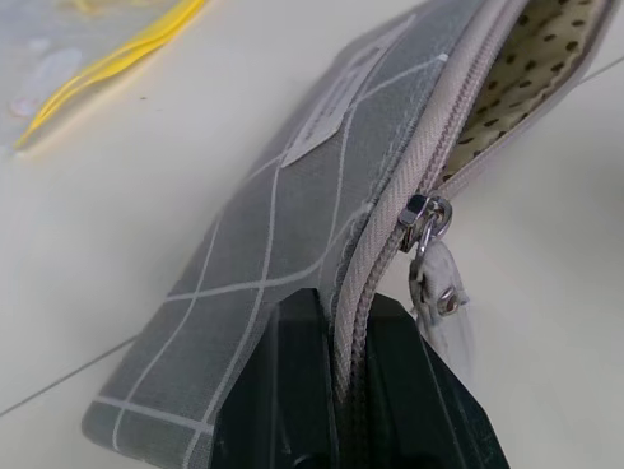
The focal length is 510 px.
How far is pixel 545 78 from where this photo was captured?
143mm

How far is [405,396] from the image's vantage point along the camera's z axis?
64 mm

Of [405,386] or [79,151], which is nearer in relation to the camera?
[405,386]

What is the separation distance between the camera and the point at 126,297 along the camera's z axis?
7.21 inches

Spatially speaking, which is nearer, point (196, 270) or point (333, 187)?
point (333, 187)

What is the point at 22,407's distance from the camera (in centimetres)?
15.5

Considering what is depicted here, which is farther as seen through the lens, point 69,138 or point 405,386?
point 69,138

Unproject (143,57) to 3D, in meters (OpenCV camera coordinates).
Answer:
(-0.108, -0.113, 0.321)

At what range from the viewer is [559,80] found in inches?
5.60

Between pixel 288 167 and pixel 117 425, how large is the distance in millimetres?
95

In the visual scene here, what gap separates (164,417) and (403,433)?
8.7cm

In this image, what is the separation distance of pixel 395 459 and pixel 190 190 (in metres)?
0.18

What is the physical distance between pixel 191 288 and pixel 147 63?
200 millimetres

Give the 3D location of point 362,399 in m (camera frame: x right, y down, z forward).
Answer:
(0.007, 0.024, 0.072)

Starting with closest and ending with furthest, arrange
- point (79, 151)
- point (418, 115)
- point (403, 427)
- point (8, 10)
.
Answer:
point (403, 427) → point (418, 115) → point (79, 151) → point (8, 10)

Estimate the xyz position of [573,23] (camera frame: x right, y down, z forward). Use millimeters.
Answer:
(67, -54, 135)

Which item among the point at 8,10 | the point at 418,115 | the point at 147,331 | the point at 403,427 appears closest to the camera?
the point at 403,427

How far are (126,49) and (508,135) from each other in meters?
0.27

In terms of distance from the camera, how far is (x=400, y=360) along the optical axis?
6.8 centimetres

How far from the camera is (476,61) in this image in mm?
100

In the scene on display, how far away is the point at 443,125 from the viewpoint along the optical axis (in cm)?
9.3

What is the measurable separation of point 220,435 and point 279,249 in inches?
3.03

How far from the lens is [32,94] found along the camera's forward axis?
11.58 inches
